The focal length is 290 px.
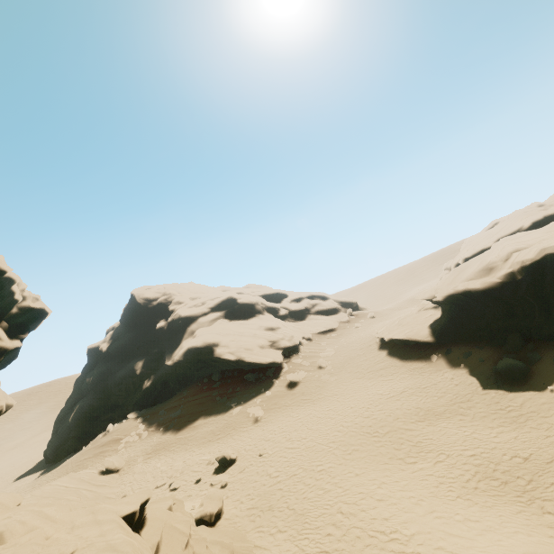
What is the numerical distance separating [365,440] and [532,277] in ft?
50.0

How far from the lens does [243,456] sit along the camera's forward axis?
20384 millimetres

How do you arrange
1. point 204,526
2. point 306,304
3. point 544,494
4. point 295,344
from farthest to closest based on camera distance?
point 306,304 → point 295,344 → point 204,526 → point 544,494

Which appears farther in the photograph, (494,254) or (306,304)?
(306,304)

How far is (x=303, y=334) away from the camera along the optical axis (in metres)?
42.4

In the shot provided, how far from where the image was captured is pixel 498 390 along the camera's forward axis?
59.1ft

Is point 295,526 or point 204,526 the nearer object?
point 295,526

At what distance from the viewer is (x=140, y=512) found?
8.90 m

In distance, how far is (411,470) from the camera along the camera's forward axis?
14.4 metres

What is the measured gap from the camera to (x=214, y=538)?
12311 millimetres

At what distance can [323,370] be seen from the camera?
103ft

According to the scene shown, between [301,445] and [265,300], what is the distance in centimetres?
3009

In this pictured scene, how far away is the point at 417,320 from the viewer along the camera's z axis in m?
29.6

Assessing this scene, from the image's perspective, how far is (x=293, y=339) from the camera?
37.8 m

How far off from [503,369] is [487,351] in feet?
10.5

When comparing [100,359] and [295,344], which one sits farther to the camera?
[100,359]

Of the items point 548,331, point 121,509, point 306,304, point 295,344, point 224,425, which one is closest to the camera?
point 121,509

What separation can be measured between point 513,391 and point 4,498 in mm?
24484

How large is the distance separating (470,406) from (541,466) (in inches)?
214

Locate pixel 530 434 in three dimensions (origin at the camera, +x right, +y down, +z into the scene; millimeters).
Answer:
(12367, 7761, 14174)

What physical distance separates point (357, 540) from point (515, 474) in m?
7.59

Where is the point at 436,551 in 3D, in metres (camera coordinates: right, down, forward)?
(5.29, 9.16, 9.58)

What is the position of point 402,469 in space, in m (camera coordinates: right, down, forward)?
(6.33, 9.82, 14.61)
